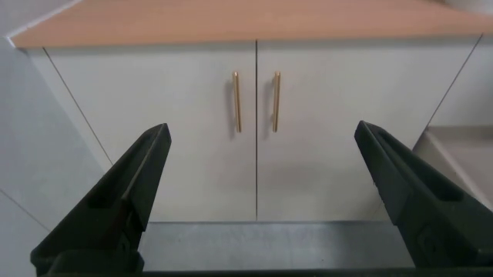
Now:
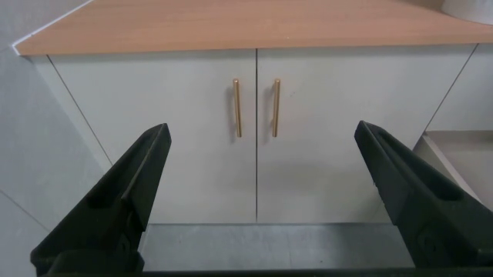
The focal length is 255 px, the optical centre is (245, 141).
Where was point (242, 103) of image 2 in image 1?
[242, 98]
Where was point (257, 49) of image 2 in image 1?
[257, 40]
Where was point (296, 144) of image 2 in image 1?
[296, 140]
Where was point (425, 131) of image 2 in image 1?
[427, 127]
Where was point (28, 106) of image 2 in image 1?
[23, 100]
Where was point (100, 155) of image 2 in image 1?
[99, 153]
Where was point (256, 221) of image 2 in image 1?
[256, 219]
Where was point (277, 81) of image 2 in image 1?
[277, 75]
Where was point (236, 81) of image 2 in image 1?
[236, 75]
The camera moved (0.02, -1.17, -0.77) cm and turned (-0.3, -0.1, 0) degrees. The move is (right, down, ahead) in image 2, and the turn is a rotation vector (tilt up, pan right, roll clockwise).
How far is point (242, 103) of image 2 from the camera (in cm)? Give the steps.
In image 1: (242, 98)
Lens distortion: small
Corrected for the turn = (242, 98) rotated by (0.3, 0.1, 0) degrees = (242, 97)
Parallax in y = 97 - 103 = -6 px, too small to triangulate
Depth ≈ 49.7 cm
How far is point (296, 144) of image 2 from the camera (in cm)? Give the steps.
In image 1: (296, 140)
Lens distortion: small
Corrected for the turn = (296, 140) rotated by (0.3, 0.1, 0) degrees = (296, 139)
Parallax in y = 139 - 144 = -5 px, too small to triangulate
Depth ≈ 57.9 cm
